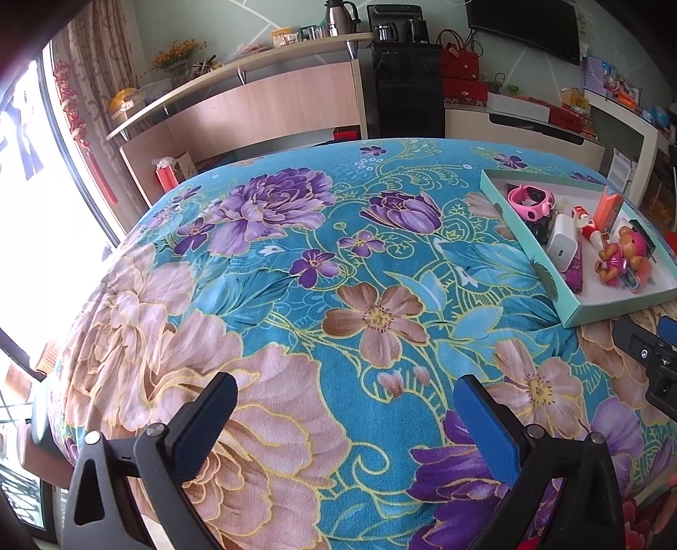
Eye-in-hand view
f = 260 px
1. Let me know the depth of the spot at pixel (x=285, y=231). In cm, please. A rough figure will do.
Around 28 cm
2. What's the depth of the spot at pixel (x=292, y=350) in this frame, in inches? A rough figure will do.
Around 7 in
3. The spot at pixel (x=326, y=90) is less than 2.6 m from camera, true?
Yep
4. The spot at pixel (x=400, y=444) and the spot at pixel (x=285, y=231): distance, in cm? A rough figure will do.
Around 24 cm
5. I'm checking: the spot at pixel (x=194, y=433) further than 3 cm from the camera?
Yep
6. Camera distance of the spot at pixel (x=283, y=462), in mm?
Around 133 mm
